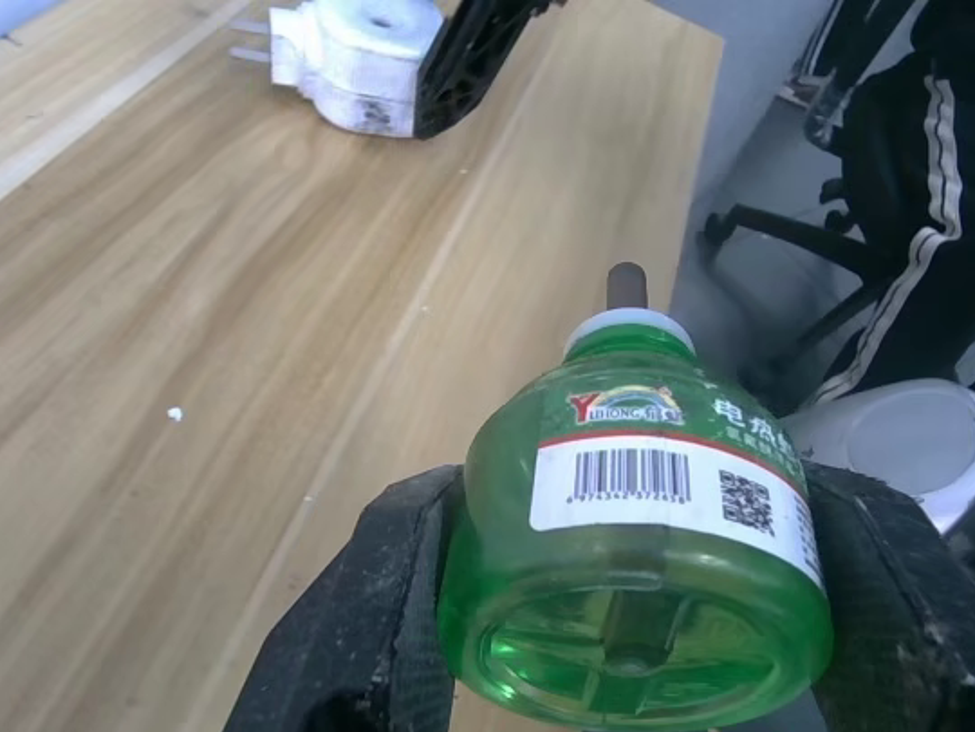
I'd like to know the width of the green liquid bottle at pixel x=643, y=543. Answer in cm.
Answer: approximately 4.7 centimeters
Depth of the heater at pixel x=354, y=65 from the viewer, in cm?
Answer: approximately 28.6 centimeters
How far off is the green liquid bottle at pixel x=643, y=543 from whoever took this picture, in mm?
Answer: approximately 65 millimeters
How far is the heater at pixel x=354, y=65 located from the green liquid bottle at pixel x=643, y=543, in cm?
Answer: approximately 28.5 centimeters
